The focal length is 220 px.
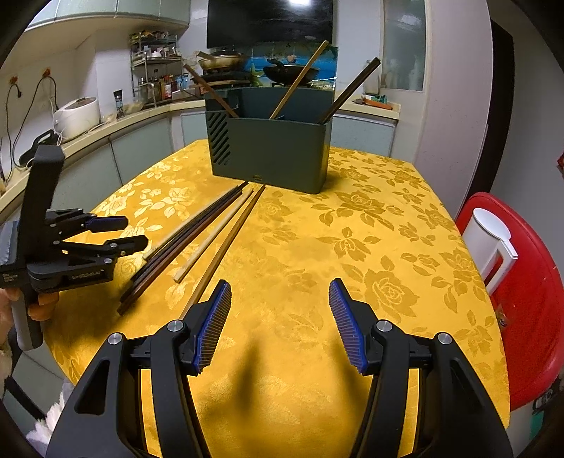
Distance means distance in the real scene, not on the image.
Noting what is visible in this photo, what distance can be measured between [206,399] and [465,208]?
0.817 metres

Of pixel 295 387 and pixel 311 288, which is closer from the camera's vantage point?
pixel 295 387

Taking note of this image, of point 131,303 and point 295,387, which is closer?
point 295,387

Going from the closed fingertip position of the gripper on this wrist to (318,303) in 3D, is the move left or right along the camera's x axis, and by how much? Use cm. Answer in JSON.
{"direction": "right", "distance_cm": 3.3}

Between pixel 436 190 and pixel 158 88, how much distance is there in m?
1.676

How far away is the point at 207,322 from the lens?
82mm

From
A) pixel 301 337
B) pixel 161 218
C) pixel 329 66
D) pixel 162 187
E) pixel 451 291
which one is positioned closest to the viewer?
pixel 301 337

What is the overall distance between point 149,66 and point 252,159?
141.5 centimetres

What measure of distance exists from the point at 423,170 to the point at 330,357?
80.9 centimetres

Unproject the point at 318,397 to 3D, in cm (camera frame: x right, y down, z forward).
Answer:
(2.8, 11.9, 12.0)

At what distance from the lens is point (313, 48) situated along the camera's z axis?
3.484ft

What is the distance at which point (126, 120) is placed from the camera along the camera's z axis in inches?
27.23

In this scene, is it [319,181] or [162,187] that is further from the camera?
[162,187]

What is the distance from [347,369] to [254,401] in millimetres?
73

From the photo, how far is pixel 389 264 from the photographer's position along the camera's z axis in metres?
0.224

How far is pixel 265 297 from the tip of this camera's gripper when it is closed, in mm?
69

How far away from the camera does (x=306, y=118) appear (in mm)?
311

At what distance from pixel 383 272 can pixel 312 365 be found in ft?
0.419

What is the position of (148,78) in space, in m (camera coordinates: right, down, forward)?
(-0.860, -1.000, 0.952)

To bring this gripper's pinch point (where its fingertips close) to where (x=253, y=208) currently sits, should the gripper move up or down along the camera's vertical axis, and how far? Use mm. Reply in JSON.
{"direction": "up", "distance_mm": 69}

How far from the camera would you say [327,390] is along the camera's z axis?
12.4 cm

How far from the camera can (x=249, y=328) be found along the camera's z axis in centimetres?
16.6

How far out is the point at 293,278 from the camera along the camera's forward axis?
20.9 cm

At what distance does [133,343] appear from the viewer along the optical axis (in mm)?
66

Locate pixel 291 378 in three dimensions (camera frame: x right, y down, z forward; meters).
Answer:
(0.008, 0.108, 0.133)

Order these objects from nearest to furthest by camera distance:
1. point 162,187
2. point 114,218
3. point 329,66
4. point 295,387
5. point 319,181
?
1. point 295,387
2. point 114,218
3. point 319,181
4. point 162,187
5. point 329,66

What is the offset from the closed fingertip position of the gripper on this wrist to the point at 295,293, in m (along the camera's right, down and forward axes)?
(0.014, 0.021, 0.066)
